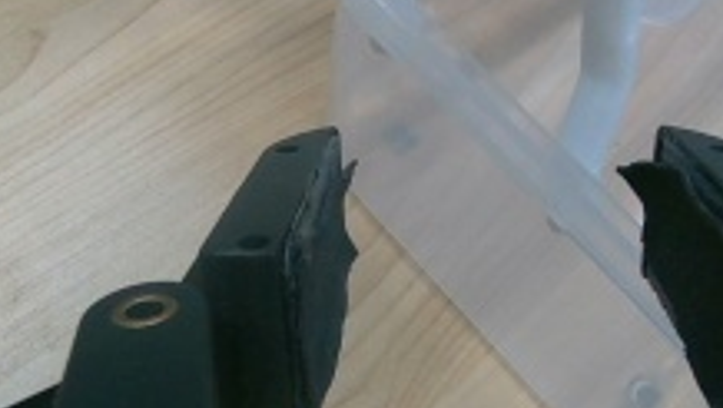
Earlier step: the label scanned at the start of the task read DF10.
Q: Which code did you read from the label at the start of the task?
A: DF10
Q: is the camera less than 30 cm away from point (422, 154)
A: yes
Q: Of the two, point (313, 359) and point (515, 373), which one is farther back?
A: point (515, 373)
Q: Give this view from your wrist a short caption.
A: Open gripper over a clear container
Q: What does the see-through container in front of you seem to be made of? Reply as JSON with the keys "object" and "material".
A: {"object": "container", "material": "clear plastic"}
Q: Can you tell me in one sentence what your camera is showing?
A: My two dark gripper fingers are open above a light wood-grain surface, with a translucent plastic container between and beyond them and a pale, curved object at the upper right.
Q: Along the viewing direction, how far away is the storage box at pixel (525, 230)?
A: approximately 24.5 cm
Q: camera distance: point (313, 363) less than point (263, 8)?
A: yes
